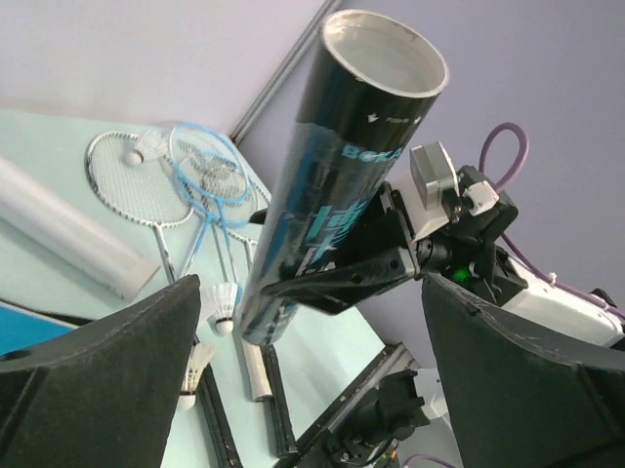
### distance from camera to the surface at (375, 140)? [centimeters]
About 19.3 centimeters.

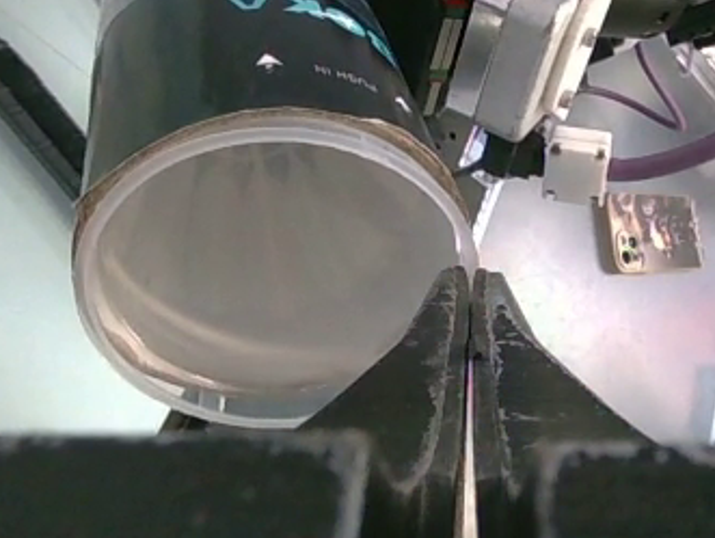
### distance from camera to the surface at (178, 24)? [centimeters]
About 15.7 centimeters.

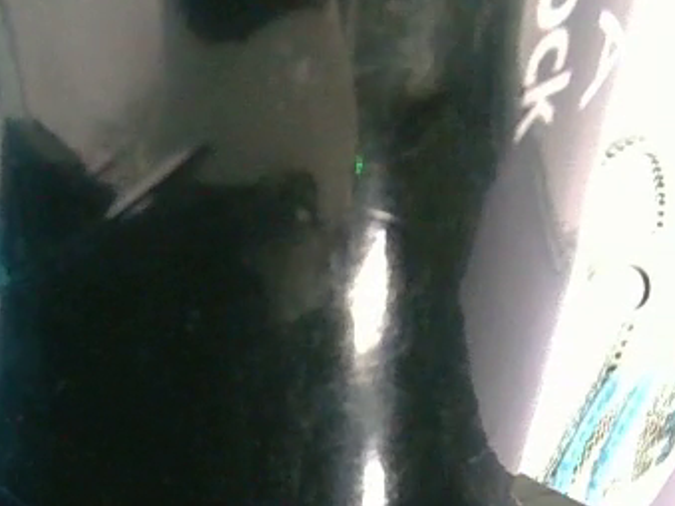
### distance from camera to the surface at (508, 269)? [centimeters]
About 6.9 centimeters.

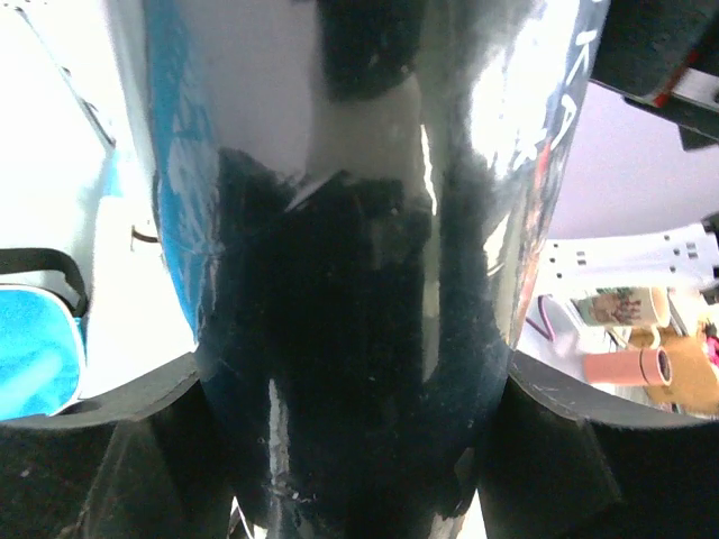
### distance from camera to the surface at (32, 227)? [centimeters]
About 34.1 centimeters.

